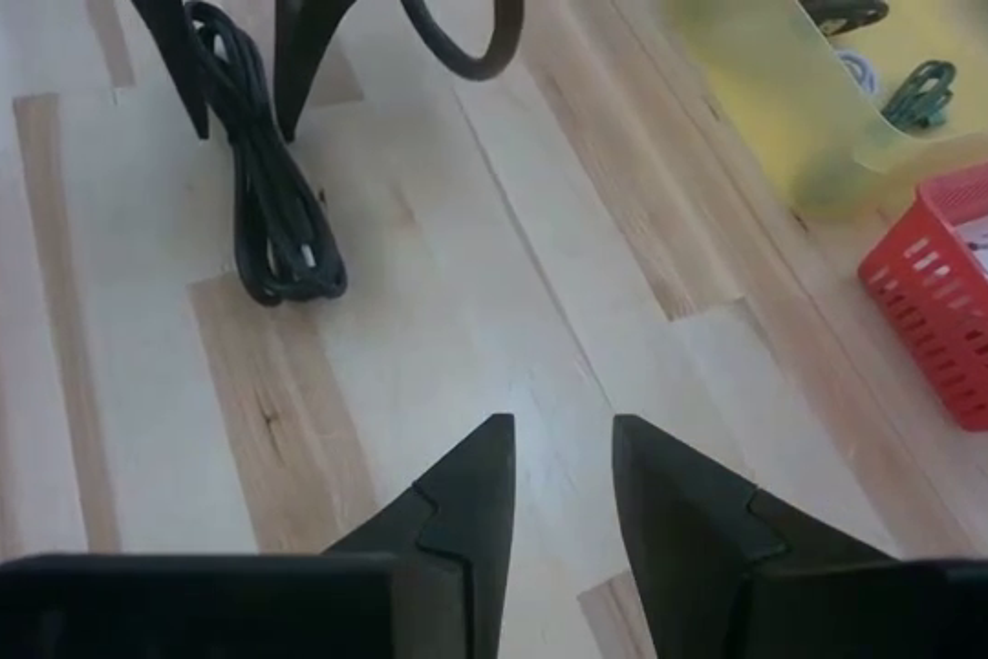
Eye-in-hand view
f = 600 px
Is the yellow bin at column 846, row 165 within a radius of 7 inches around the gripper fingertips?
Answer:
No
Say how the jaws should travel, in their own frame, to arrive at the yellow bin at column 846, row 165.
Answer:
Right 5.6 inches, up 1.3 inches and forward 7.2 inches
